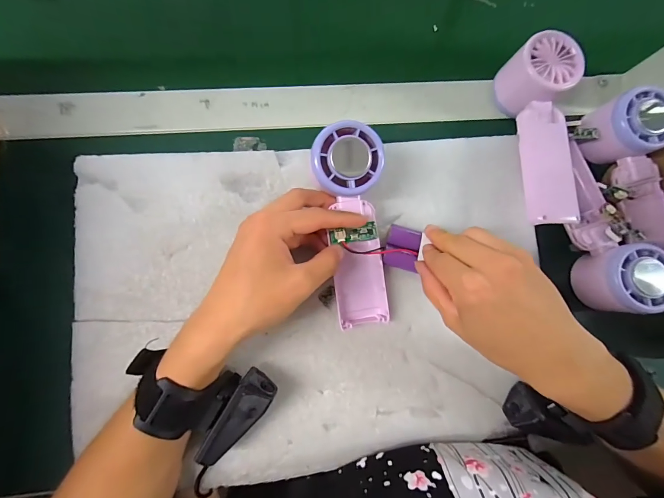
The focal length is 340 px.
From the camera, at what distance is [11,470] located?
31.6 cm

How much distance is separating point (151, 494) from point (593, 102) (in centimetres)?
50.6

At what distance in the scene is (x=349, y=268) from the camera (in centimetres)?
29.0

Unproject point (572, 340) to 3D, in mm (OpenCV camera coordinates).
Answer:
(150, 57, 205)

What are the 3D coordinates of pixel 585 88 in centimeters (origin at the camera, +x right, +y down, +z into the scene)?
(25.5, -16.2, 31.9)

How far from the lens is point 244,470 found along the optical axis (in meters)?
0.287

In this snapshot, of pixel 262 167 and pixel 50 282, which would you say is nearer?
pixel 262 167

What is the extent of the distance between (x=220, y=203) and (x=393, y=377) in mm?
215

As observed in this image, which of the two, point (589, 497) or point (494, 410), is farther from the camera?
point (494, 410)

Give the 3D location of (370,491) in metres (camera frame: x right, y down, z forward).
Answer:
(0.028, 0.170, 0.242)

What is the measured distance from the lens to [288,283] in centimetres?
23.3

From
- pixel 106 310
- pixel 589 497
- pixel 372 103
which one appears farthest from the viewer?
pixel 372 103

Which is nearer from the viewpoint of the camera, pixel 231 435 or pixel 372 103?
pixel 231 435

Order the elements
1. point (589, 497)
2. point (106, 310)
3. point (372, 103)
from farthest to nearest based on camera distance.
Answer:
point (372, 103) → point (106, 310) → point (589, 497)

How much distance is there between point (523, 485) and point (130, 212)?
1.182 ft

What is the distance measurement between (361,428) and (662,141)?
34.9cm

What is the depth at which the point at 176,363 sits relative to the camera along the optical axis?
0.231 m

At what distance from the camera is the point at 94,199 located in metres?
0.297

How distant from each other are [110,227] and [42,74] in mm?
262

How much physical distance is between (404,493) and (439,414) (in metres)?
0.073

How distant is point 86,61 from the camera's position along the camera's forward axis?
440 millimetres

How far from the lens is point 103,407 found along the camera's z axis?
289mm

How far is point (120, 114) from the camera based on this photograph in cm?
31.5
